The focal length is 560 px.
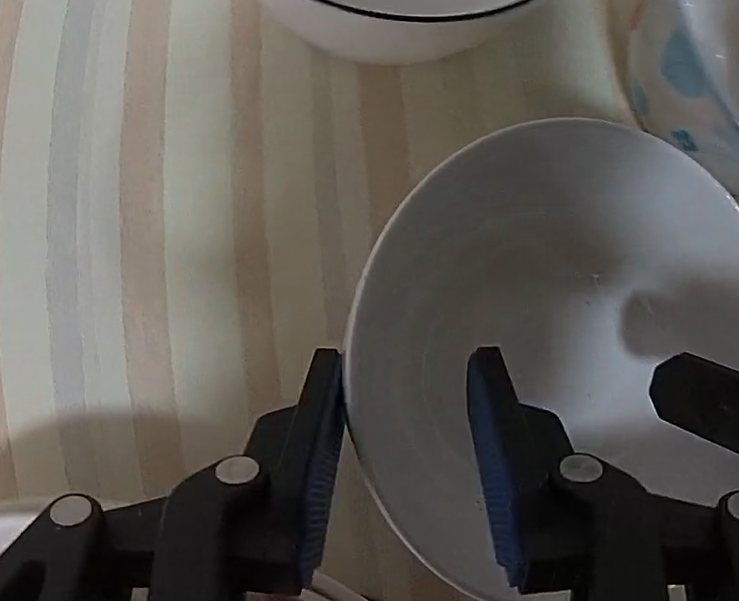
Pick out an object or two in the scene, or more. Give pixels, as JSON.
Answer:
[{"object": "small white bowl", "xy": [564, 291]}]

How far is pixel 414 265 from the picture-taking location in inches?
4.74

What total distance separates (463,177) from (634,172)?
0.149 feet

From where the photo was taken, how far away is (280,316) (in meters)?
0.17

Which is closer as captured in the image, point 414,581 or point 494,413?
point 494,413

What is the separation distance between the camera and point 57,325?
0.545 ft

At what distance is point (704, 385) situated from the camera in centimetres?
11.3

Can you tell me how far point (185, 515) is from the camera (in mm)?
71

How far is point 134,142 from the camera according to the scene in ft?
0.56

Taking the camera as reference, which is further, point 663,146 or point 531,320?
point 531,320

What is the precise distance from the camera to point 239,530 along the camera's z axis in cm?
7.3

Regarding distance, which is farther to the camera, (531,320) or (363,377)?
(531,320)

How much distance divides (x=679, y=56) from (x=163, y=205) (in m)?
0.17

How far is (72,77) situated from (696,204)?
20.5 cm

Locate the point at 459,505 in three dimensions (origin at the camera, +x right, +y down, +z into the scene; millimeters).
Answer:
(21, 49, 126)

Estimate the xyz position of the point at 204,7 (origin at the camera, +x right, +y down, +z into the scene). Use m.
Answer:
(-0.061, -0.103, 0.176)

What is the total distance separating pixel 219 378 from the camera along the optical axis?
0.17 meters

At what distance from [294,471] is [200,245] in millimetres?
108
